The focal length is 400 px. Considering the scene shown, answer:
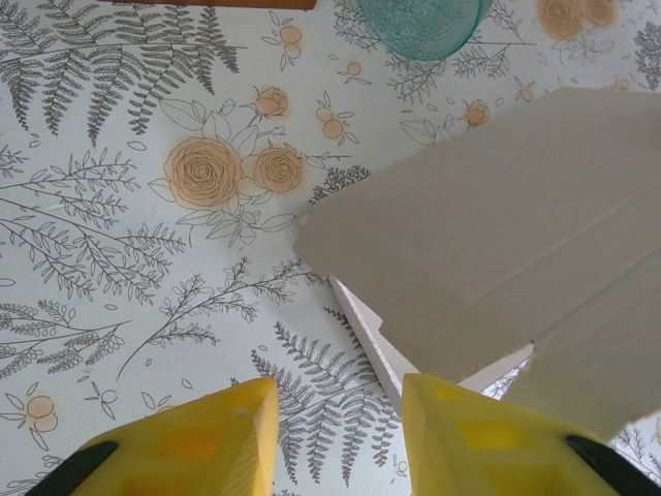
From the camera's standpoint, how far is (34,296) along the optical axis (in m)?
0.192

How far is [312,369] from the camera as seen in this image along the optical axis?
9.00 inches

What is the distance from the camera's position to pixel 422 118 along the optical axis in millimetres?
262

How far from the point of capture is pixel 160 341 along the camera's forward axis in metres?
0.207

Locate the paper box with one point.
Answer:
(496, 248)

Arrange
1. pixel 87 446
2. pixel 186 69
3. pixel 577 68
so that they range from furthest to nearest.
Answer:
1. pixel 577 68
2. pixel 186 69
3. pixel 87 446

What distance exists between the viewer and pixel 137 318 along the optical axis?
20.5 cm

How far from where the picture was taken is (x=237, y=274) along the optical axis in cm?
22.1

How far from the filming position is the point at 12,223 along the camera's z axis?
0.192m

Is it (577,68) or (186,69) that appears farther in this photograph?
(577,68)

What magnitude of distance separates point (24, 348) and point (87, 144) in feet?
0.342

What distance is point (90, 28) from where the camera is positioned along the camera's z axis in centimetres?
20.8

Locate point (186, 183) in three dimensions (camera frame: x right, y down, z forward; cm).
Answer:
(-8.0, -3.5, 21.7)

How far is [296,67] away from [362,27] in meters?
0.053

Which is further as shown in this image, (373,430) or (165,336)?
(373,430)

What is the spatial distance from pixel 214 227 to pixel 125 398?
0.097 metres

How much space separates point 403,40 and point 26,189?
0.230m

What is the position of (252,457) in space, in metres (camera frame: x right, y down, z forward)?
(-0.014, 0.036, 0.069)
